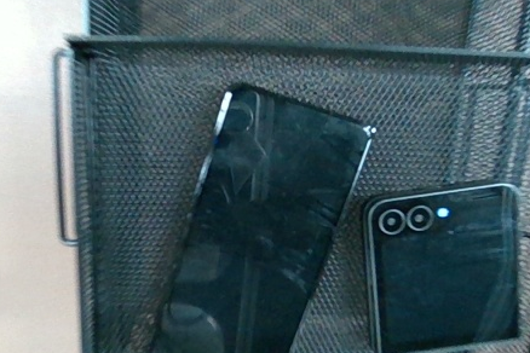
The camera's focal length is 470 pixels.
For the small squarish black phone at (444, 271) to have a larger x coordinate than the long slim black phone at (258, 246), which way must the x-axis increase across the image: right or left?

Right.

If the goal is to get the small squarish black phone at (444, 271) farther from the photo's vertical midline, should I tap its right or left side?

Left.

